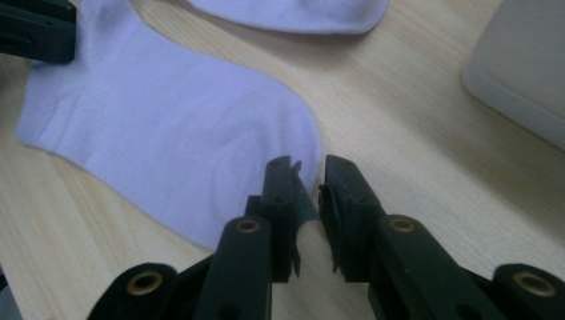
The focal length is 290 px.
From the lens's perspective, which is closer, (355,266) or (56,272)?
(355,266)

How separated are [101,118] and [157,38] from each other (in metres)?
0.06

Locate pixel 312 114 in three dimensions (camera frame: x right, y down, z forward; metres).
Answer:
(0.014, -0.021, 0.133)

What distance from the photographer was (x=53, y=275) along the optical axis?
0.13 m

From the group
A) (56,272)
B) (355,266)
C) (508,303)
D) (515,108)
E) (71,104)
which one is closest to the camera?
(508,303)

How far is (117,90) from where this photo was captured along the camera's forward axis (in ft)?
0.52

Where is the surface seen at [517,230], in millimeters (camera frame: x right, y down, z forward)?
(85, 25, 104)

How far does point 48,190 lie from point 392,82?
179mm

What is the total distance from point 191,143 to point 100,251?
0.07 metres

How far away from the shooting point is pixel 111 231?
135 millimetres

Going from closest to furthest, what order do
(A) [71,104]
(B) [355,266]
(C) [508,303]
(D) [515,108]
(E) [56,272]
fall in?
(C) [508,303]
(B) [355,266]
(D) [515,108]
(E) [56,272]
(A) [71,104]

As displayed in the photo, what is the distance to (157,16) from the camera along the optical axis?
17.1 cm

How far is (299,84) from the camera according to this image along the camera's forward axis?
0.454ft

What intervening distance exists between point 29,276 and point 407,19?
0.711ft

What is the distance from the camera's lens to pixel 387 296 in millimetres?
64

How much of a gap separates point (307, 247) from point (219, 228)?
3.8 cm

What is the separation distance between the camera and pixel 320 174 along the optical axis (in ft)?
0.37

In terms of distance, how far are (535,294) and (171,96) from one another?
0.507ft

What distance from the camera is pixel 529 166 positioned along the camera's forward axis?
4.28 inches

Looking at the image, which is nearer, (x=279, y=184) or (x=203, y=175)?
(x=279, y=184)

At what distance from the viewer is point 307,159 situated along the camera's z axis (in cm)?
12.5

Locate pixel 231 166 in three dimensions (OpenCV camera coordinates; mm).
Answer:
(-23, 3, 133)

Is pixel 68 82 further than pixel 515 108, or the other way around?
pixel 68 82
